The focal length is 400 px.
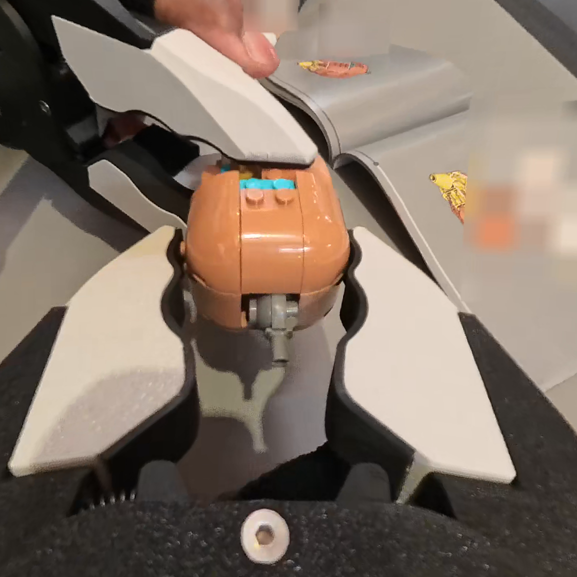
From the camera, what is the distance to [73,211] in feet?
0.81

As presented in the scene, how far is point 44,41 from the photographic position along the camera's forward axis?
12.7 cm

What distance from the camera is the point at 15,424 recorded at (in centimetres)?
6.6

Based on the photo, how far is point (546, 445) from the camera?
0.07m

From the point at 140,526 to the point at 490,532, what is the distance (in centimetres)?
4.7

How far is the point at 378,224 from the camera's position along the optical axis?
0.847 ft

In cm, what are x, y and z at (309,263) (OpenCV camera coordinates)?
(0.5, -0.7, 10.4)

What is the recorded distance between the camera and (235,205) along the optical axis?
0.10 m

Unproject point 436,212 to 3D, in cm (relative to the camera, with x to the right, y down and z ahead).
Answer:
(8.6, -4.7, 23.9)

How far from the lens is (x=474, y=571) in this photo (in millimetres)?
52

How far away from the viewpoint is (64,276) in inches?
8.77

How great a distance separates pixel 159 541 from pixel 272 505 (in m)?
0.01

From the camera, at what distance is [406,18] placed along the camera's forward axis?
0.40 meters

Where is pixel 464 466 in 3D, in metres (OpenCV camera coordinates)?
(0.027, 0.027, 0.067)
